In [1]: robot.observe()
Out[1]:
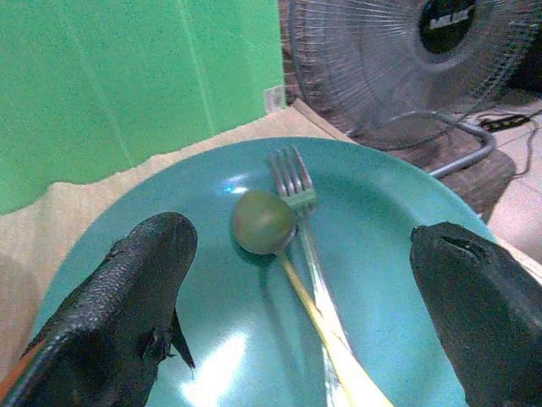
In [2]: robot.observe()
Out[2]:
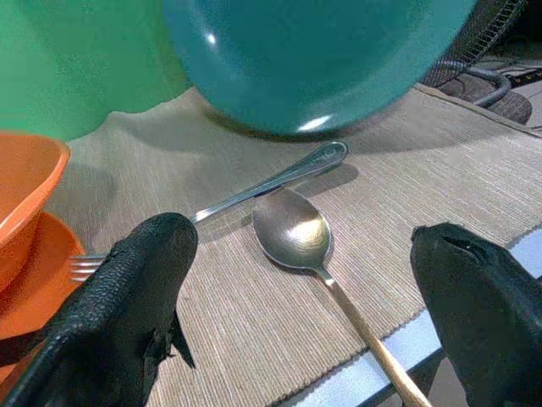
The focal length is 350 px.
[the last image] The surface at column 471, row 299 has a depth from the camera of 7.3cm.
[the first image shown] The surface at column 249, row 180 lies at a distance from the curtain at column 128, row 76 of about 13.4cm.
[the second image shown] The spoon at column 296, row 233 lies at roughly 18.2cm from the camera.
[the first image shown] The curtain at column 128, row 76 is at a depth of 27.7cm.
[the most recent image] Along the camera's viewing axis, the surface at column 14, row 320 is 19.1cm out.
